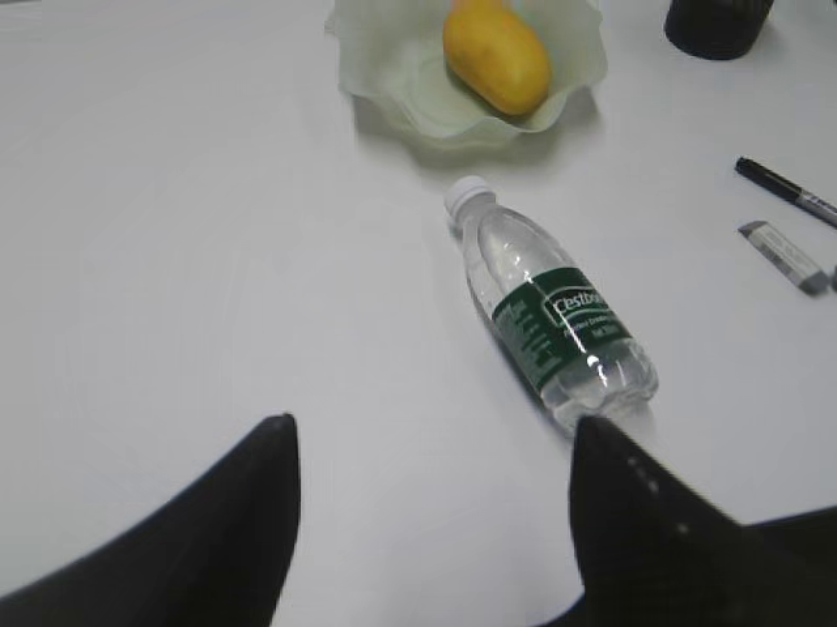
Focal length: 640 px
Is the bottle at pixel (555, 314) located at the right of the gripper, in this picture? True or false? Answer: true
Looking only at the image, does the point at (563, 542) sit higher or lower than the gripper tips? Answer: Lower.
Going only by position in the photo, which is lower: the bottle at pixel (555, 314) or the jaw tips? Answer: The jaw tips.
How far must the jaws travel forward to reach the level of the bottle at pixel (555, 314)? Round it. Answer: Roughly 9 inches.
